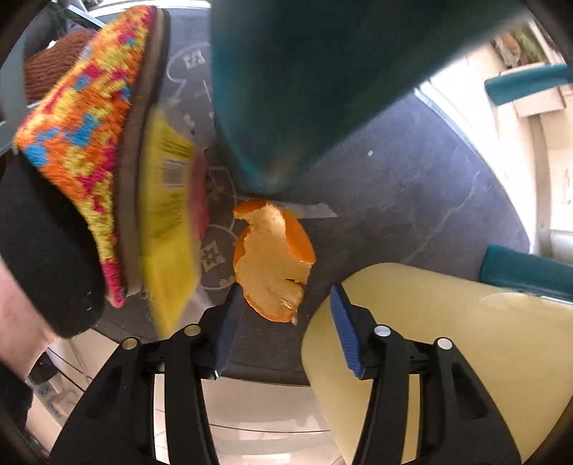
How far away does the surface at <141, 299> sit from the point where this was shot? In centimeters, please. About 16.7 centimeters.
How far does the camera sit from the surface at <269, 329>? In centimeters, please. 19.7 centimeters from the camera.
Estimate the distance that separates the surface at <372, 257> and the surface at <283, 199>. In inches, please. My estimate is 4.3 inches.
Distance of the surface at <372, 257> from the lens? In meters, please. Roughly 0.214 meters from the viewpoint.
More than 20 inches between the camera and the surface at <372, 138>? no
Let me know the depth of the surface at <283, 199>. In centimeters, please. Its depth is about 18.9 centimeters.
